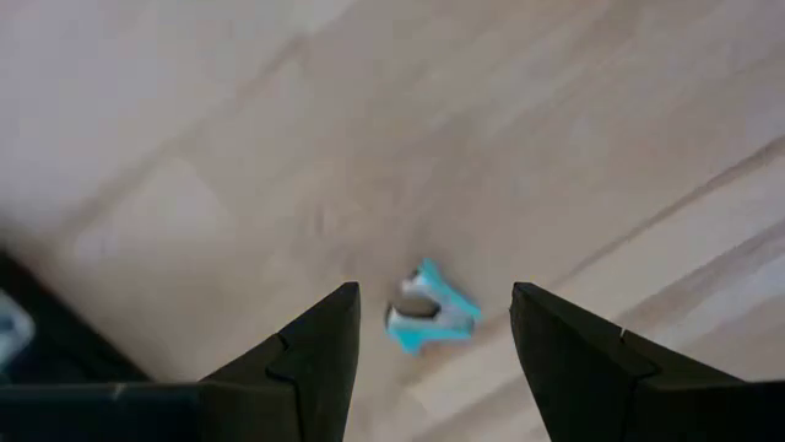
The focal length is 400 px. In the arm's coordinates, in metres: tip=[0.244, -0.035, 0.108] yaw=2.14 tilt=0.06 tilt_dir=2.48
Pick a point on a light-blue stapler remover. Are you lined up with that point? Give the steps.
Light-blue stapler remover: pixel (428, 314)
Going straight down, the gripper lands at: (403, 192)
Gap right in the image ≈ 0.013 m
Gap up in the image ≈ -0.067 m
Image right, in the arm's axes = (cos(yaw), sin(yaw)) = (cos(2.14), sin(2.14)) = (-0.539, 0.842)
Image up, in the arm's axes = (-sin(yaw), cos(yaw)) = (-0.842, -0.539)
Move = gap right × image right + gap up × image up = 0.013 × (-0.539, 0.842) + (-0.067) × (-0.842, -0.539) = (0.049, 0.047) m
Goal = tip + move = (0.244, -0.035) + (0.049, 0.047) = (0.293, 0.012) m
Distance to move = √(0.049² + 0.047²) = 0.068 m
Lined up (within 0.02 m)? 0.068 ≥ 0.02, so no
